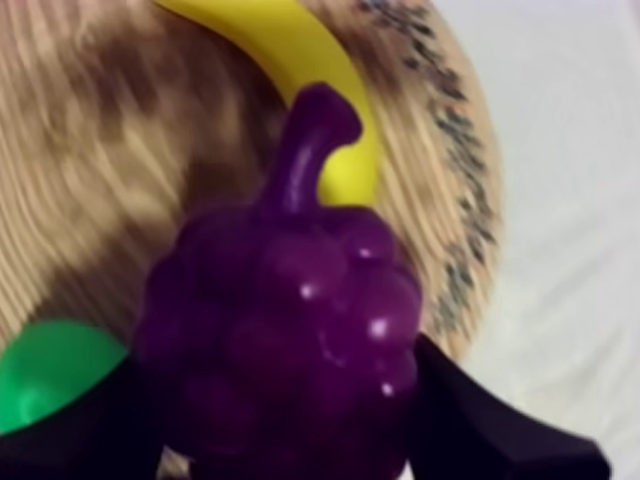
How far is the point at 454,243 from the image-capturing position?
234 millimetres

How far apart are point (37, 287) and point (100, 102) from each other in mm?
84

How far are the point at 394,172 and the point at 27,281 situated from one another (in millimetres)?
171

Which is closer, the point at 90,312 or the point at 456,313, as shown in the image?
the point at 90,312

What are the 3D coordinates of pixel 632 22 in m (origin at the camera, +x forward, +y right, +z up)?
(0.270, 0.217, 0.150)

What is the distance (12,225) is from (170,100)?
0.289 feet

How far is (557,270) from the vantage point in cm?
26.3

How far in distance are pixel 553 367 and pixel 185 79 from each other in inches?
10.06

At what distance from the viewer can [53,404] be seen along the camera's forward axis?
14.3 cm

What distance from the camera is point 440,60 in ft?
0.731

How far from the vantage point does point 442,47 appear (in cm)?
22.2

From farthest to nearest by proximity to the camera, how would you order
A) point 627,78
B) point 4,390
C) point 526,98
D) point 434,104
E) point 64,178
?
point 627,78 > point 526,98 > point 434,104 > point 64,178 > point 4,390

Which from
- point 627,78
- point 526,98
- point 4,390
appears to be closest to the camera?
point 4,390

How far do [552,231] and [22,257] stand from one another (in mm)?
270

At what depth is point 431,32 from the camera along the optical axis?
0.220m

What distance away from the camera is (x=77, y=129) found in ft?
0.620

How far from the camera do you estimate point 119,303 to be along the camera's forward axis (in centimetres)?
20.0

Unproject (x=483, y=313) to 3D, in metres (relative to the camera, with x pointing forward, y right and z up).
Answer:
(0.242, 0.083, -0.037)

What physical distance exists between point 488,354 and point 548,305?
4.8 centimetres

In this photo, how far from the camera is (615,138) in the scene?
270mm

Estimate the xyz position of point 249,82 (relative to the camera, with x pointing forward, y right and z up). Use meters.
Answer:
(0.208, -0.030, 0.069)

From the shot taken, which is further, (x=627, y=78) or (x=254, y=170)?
(x=627, y=78)

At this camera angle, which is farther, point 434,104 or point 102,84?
point 434,104
